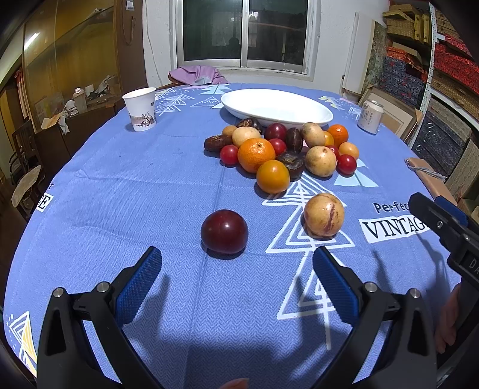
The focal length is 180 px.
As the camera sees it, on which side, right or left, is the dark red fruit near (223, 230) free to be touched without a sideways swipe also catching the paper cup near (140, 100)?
Right

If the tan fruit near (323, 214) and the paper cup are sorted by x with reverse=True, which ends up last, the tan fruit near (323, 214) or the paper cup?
The paper cup

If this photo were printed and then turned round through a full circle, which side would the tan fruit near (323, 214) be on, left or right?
Right

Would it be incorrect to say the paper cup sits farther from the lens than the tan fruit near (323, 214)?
No

